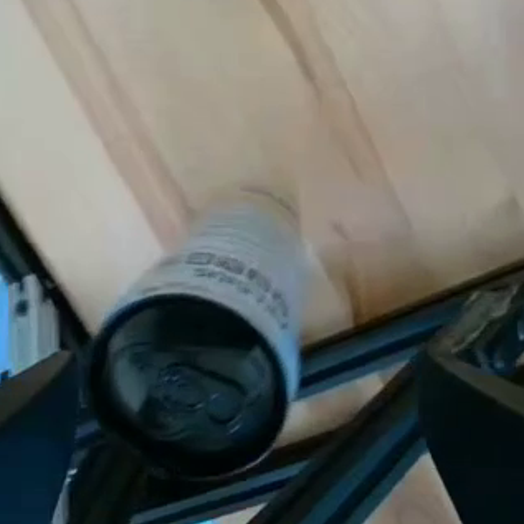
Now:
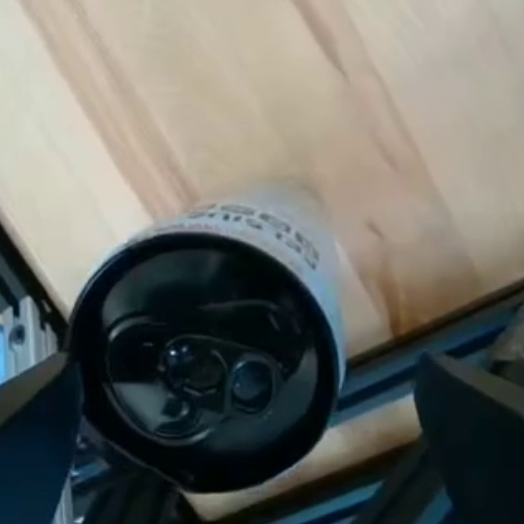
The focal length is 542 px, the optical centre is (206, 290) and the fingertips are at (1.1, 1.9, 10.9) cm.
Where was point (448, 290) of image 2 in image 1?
[405, 285]
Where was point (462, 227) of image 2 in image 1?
[419, 231]
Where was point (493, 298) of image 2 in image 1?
[440, 296]
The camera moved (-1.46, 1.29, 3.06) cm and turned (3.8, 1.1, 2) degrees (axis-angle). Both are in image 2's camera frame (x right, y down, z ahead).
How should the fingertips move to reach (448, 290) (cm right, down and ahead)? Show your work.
Match in image 1: (405, 285)
Lens distortion: small
With the camera's turn undone = (405, 285) rotated by (-3.8, -1.1, -2) degrees = (394, 314)
Disparity in x = 394 - 448 = -54 px
Pixels from centre = 394 - 206 = 188 px
Depth = (focal length × move right - pixels from centre × move ahead) / disparity = (542 × (-1.46) - 188 × 3.06) / (-54) = (-791.32 - 575.28) / (-54) = -1366.6 / (-54) = 25.3 cm
Right of the camera = (x - centre x) × depth / focal length = (448 - 206) × 25.3 / 542 = 11.3 cm
Down from the camera = (y - centre y) × depth / focal length = (290 - 290) × 25.3 / 542 = 0.0 cm
From the fingertips = (right, down, depth) - fingertips = (11.3, 0.0, 25.3) - (1.1, 1.9, 10.9) = (10.2, -1.9, 14.4) cm
Would closing now pinch that exact spot? no
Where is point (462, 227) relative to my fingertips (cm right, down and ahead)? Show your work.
Match in image 1: (419, 231)
Lens distortion: small
With the camera's turn undone = (419, 231) rotated by (-3.8, -1.1, -2) degrees = (404, 260)
Disparity in x = 404 - 462 = -58 px
Pixels from centre = 404 - 206 = 198 px
Depth = (focal length × move right - pixels from centre × move ahead) / disparity = (542 × (-1.46) - 198 × 3.06) / (-58) = (-791.32 - 605.88) / (-58) = -1397.2 / (-58) = 24.1 cm
Right of the camera = (x - centre x) × depth / focal length = (462 - 206) × 24.1 / 542 = 11.4 cm
Down from the camera = (y - centre y) × depth / focal length = (227 - 290) × 24.1 / 542 = -2.8 cm
From the fingertips = (right, down, depth) - fingertips = (11.4, -2.8, 24.1) - (1.1, 1.9, 10.9) = (10.3, -4.7, 13.2) cm
Would closing now pinch that exact spot? no
